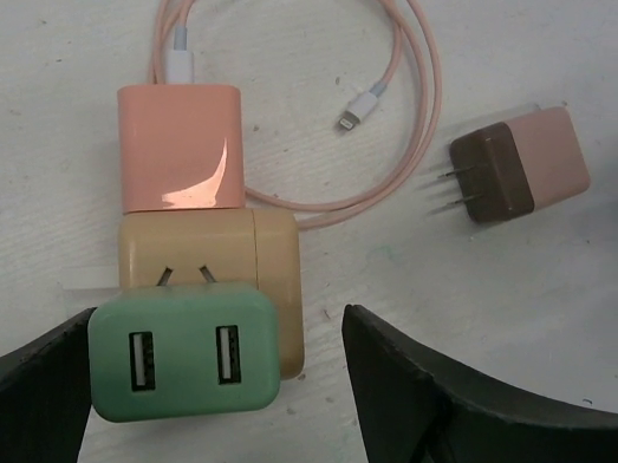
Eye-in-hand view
Query: If you stood in front of the camera looking at it, would the green USB charger be on your right?
Result: yes
Query: The green USB charger would vanish from the frame earliest under a pan in which direction, left or right?
Result: right
Query: A scanner reads this picture one horizontal line at a time, beginning with the top line. Which of the beige socket cube at pixel [241, 245] or the green USB charger does it reach first?
Result: the beige socket cube
